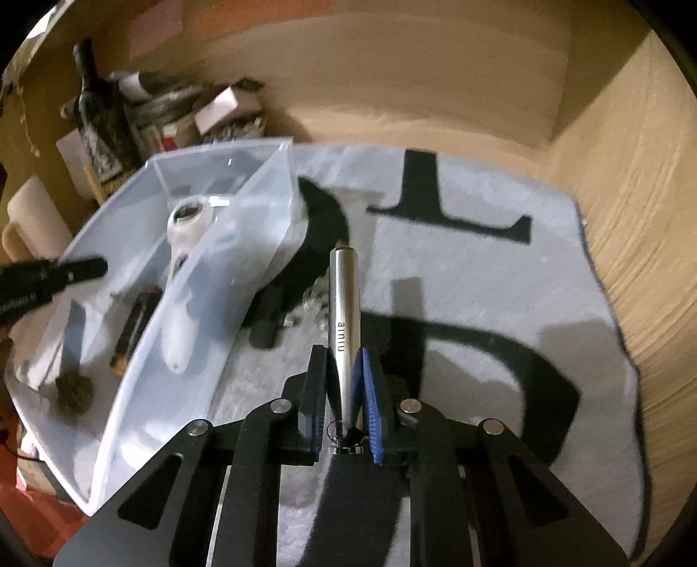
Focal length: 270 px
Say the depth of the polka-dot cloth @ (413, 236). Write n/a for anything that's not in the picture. n/a
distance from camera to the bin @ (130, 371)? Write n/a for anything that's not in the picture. 76 mm.
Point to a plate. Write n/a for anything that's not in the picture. n/a
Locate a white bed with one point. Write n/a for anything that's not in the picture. n/a
